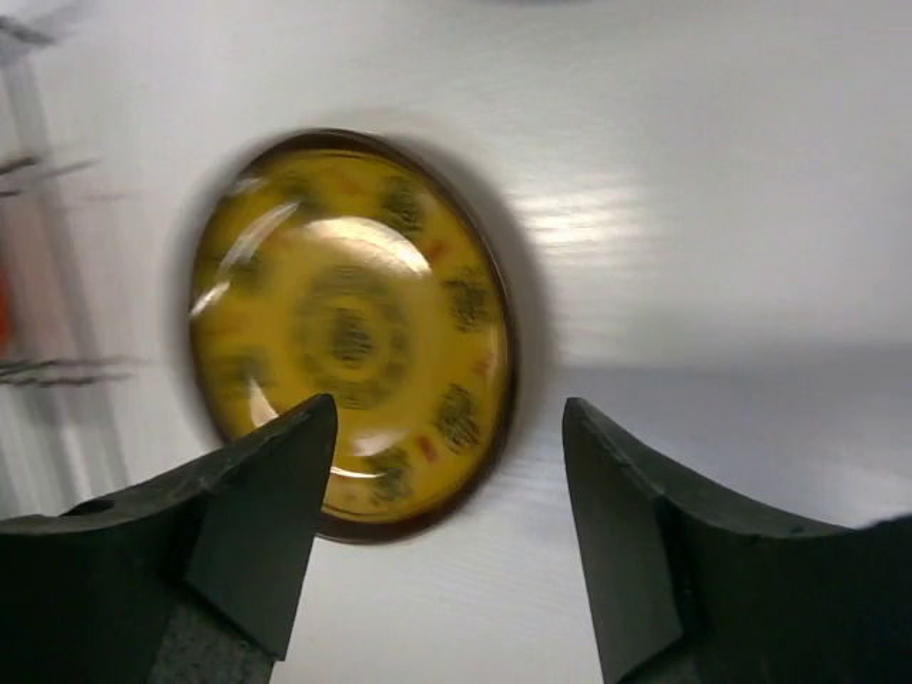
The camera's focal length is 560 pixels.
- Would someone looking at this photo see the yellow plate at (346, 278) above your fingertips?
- Yes.
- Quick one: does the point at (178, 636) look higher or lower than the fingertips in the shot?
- Lower.
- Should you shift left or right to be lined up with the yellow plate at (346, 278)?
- Left.
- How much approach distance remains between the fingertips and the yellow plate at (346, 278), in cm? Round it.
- ~7cm.
